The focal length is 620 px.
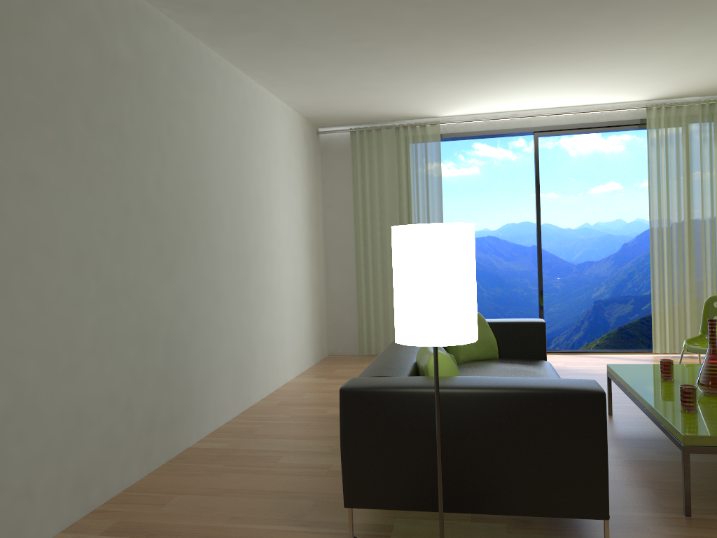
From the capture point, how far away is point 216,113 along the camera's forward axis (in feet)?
14.4

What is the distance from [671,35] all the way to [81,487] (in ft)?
15.3

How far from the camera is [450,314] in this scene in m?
2.00

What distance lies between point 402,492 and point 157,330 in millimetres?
1793

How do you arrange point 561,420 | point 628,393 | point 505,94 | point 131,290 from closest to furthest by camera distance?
point 561,420 → point 131,290 → point 628,393 → point 505,94

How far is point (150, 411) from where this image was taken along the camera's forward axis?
11.3 feet

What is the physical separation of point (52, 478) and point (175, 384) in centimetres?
110

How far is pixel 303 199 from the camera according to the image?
6.47 meters

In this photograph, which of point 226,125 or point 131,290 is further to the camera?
point 226,125

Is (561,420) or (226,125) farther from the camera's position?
(226,125)

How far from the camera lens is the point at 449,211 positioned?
1296 centimetres

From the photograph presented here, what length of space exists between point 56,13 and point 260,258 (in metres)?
2.69

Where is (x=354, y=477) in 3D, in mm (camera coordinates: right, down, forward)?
(-15, 825, 2459)

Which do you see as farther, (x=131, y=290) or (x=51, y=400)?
(x=131, y=290)

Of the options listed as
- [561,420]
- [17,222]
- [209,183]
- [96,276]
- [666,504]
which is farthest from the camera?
[209,183]

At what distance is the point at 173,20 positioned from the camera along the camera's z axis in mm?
3821

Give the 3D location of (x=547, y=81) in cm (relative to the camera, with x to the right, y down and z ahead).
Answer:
(168, -166, 552)

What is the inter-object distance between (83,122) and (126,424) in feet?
4.98

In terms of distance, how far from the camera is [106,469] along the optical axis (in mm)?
3027

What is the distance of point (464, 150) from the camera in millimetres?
12911

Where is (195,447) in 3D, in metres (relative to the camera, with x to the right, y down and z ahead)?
(-1.01, 1.10, 3.85)

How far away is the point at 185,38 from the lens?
3.99 m

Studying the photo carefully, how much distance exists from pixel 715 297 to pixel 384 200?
3440 mm
